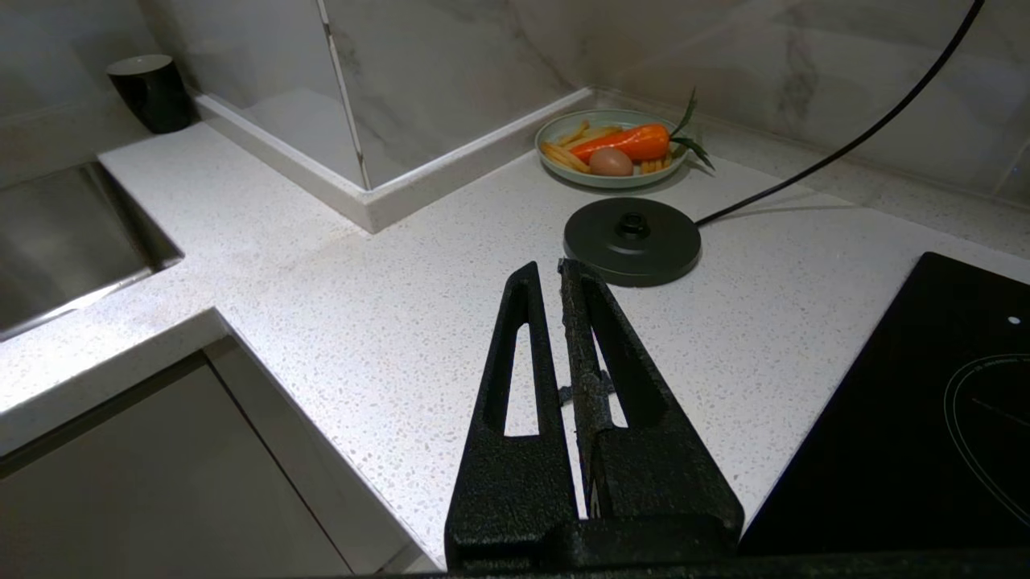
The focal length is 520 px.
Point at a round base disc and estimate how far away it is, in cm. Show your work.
Position in the image: (631, 236)
Edges: (564, 242), (700, 242)
Apparent size = 700 - 564 = 136 px
True size ~ 13.7 cm
Depth = focal length * true size / apparent size = 520 * 13.7 / 136 = 52.4 cm
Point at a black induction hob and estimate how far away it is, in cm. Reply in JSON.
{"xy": [906, 477], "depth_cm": 34.1}
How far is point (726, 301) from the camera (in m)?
0.479
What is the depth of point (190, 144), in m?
0.784
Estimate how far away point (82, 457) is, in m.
0.489
